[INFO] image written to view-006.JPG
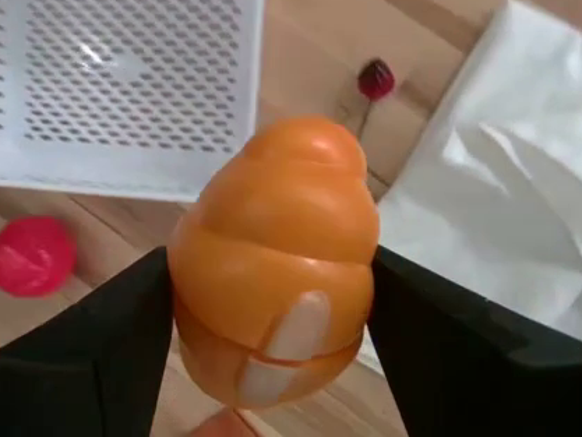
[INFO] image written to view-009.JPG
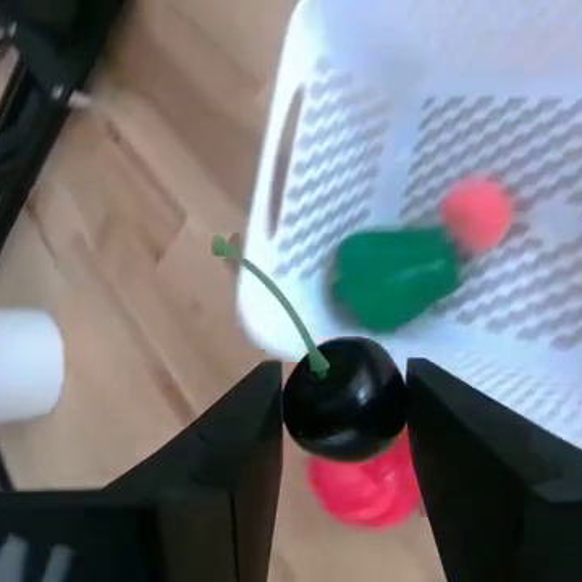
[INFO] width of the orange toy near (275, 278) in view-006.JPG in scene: 4.1 centimetres
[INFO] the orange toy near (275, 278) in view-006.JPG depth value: 8.1 centimetres
